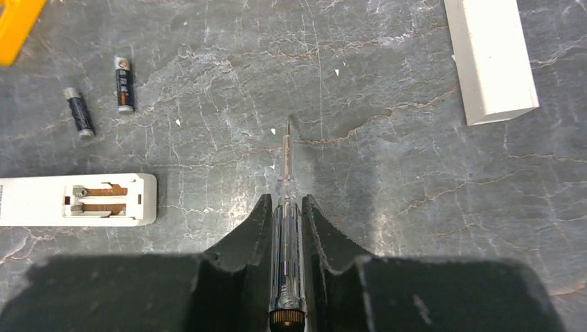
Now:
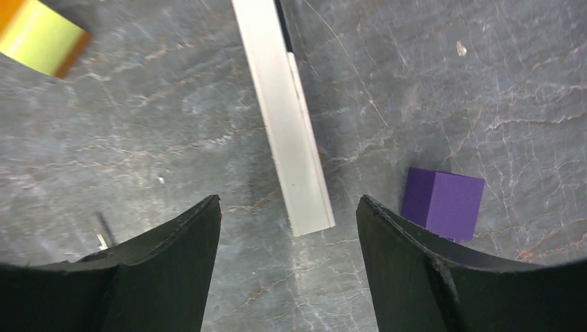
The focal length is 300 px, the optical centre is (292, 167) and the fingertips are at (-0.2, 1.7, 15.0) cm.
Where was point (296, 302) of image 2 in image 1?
[465, 221]
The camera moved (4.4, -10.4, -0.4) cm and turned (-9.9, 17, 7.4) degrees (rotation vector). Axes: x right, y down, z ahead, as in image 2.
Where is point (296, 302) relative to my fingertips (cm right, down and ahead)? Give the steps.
In image 1: (465, 221)
Lens distortion: small
With the camera's turn undone = (465, 221) rotated by (9.9, -17, -7.4) degrees = (362, 151)
Disparity in y = 151 - 302 = -151 px
Pixels from centre = 151 - 167 = -16 px
Depth = (focal length · move down - pixels from centre · move ahead) / disparity = (300 · (-10.4) - (-16) · (-0.4)) / (-151) = (-3120 - 6.4) / (-151) = -3126.4 / (-151) = 20.7 cm
Right of the camera = (x - centre x) · depth / focal length = (296 - 292) · 20.7 / 300 = 0.3 cm
Down from the camera = (y - centre y) · depth / focal length = (302 - 167) · 20.7 / 300 = 9.3 cm
From the fingertips = (right, down, depth) - fingertips = (0.3, 9.3, 20.7) - (-0.2, 1.7, 15.0) = (0.5, 7.6, 5.7) cm
Is that point where the fingertips would close? no
